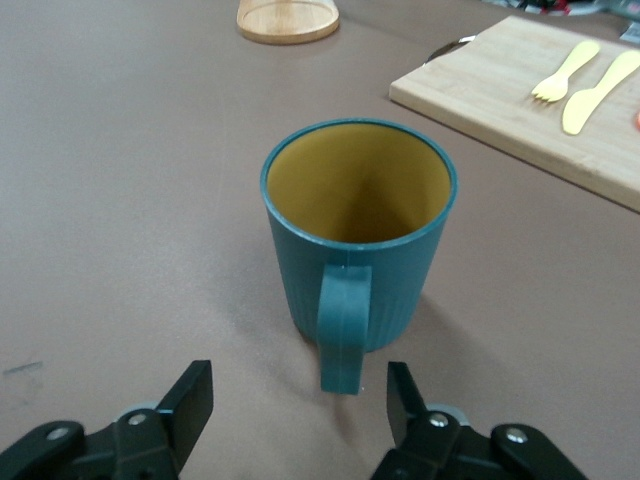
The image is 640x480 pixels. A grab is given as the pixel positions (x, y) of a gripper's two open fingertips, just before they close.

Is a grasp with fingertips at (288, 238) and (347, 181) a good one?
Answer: No

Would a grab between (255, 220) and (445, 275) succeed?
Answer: Yes

